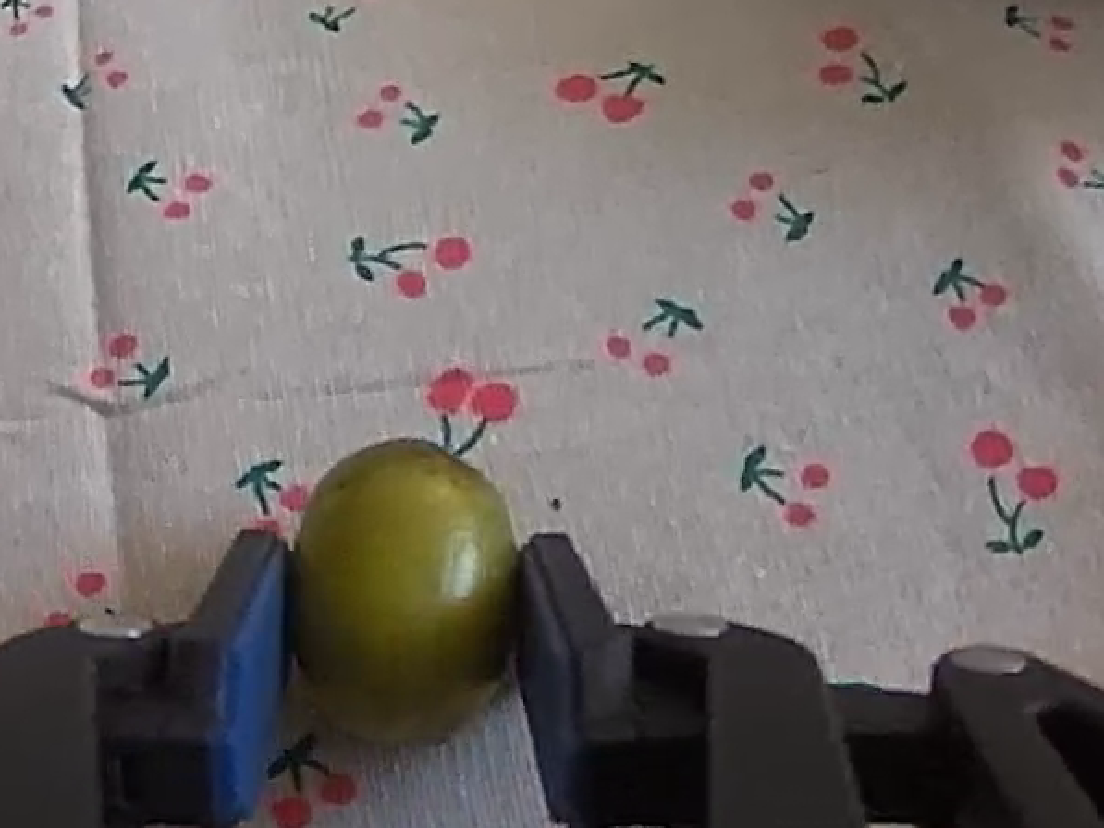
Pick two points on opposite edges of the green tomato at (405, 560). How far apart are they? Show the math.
Actual size ≈ 3.3 cm
Edge pixels: (405, 438), (405, 742)
Size in pixels = 742 − 438 = 304 px
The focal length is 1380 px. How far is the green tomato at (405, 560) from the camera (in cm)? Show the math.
Depth = focal length × actual size / size in pixels = 1380 × 3.3 / 304 = 15.0 cm
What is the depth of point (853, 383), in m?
0.19
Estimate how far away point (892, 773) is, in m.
0.09
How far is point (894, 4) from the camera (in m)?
0.23
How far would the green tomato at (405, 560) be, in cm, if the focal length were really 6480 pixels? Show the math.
Depth = focal length × actual size / size in pixels = 6480 × 3.3 / 304 = 70.3 cm
